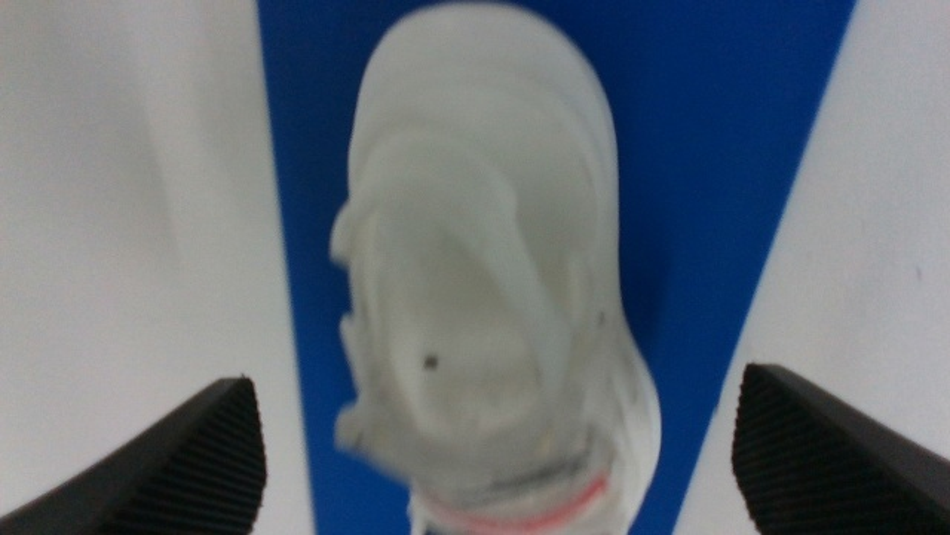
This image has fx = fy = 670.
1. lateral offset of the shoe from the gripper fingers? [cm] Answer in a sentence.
For the fingers to line up with the shoe, the hand should shift 0.3 centimeters to the left.
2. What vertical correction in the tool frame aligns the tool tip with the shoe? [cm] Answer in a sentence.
To bring the jaws onto the shoe vertically in the wrist view, the gripper should travel 2.6 centimeters up.
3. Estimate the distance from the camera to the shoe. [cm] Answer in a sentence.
The distance between the camera and the shoe comes out to 12.6 centimeters.
